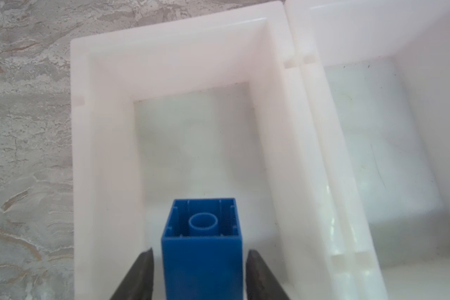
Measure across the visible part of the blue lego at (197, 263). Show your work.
Real span ≈ 2.9 cm
Endpoints: (163, 264), (242, 262)
Span in pixels = √((242 − 163)² + (264 − 262)²) = 79 px
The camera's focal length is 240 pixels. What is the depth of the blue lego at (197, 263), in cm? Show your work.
Depth = focal length × real span / span in pixels = 240 × 2.9 / 79 = 8.8 cm
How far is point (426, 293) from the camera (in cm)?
13.1
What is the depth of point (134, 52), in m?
0.135
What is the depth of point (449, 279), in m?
0.139
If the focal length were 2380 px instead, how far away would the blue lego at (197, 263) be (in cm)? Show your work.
Depth = focal length × real span / span in pixels = 2380 × 2.9 / 79 = 87.4 cm
